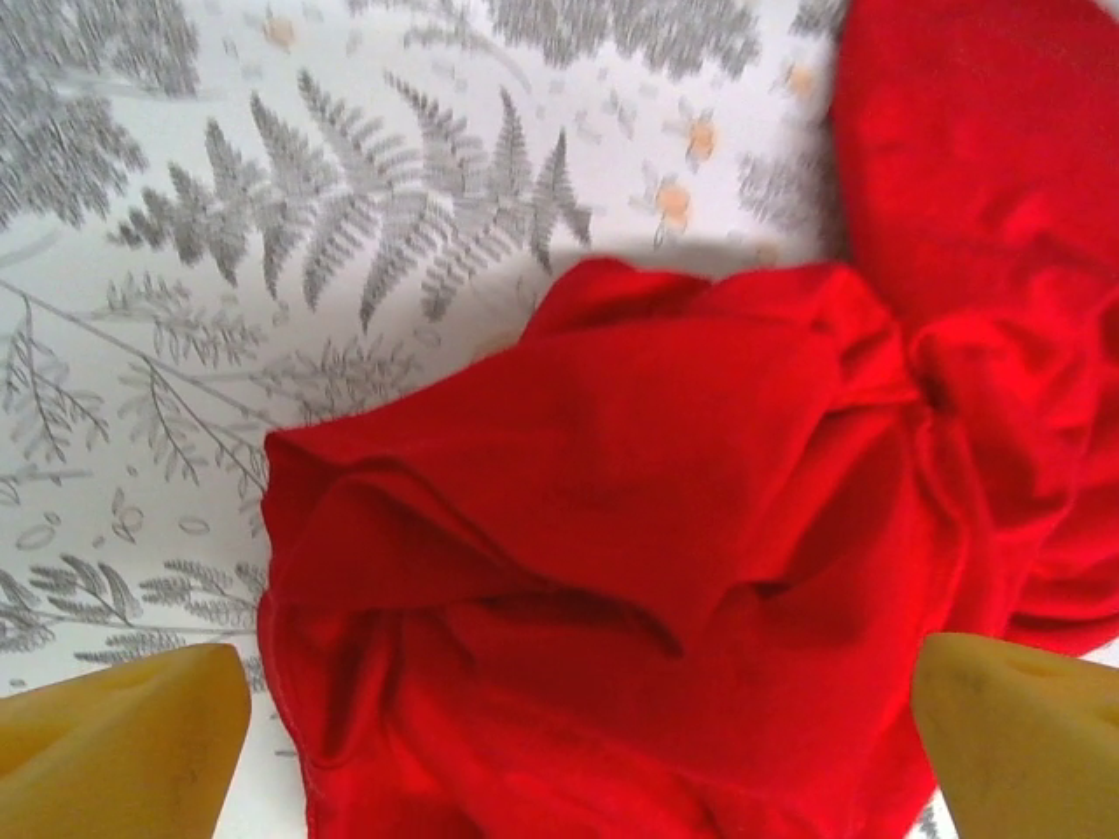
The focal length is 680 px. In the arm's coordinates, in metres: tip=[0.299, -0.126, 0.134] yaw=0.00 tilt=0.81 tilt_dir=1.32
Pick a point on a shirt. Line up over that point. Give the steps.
Shirt: at (700, 525)
Going straight down, the gripper lands at: (505, 664)
Error right in the image ≈ 0.043 m
Error up in the image ≈ 0.031 m
Image right, in the arm's axes = (cos(yaw), sin(yaw)) = (cos(0.00), sin(0.00)) = (1.000, 0.000)
Image up, in the arm's axes = (-sin(yaw), cos(yaw)) = (0.000, 1.000)
Move = error right × image right + error up × image up = 0.043 × (1.000, 0.000) + 0.031 × (0.000, 1.000) = (0.043, 0.031) m
New position = tip + move = (0.299, -0.126) + (0.043, 0.031) = (0.342, -0.095) m
Distance to move = √(0.043² + 0.031²) = 0.053 m
Lined up already (within 0.02 m)? 0.053 ≥ 0.02, so no
